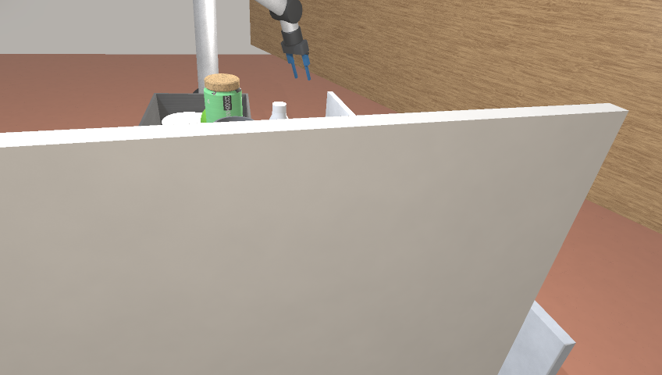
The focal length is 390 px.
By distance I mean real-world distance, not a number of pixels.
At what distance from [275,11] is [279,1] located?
0.041 m

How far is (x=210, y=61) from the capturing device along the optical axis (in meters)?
1.192

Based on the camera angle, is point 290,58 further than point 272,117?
Yes

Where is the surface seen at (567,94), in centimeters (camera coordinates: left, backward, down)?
(-149.1, -247.4, -58.9)

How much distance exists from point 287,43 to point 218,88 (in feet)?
3.045

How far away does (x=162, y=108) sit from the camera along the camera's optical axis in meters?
1.127

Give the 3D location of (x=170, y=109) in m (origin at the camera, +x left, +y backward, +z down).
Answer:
(0.464, -1.134, -0.225)

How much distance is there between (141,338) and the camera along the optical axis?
0.313 m

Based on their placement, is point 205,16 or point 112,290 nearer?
point 112,290

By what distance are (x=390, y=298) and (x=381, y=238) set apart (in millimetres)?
83

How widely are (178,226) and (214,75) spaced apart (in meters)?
0.466

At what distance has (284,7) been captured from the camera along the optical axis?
1.377m

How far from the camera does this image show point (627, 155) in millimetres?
2305

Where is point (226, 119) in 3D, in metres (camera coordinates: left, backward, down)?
(0.167, -0.623, -0.107)

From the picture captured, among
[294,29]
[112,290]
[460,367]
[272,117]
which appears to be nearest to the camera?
[112,290]

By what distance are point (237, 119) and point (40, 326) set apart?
1.354 ft

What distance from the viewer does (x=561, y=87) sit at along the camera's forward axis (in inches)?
97.95

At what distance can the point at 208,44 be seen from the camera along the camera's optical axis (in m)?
1.166

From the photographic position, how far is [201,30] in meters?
1.144

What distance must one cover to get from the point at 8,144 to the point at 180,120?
92.0 cm

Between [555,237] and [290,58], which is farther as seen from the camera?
[290,58]

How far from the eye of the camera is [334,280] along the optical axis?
34.8 centimetres

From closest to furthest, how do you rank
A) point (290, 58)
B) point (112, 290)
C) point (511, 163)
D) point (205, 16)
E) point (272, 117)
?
point (112, 290) < point (511, 163) < point (272, 117) < point (205, 16) < point (290, 58)
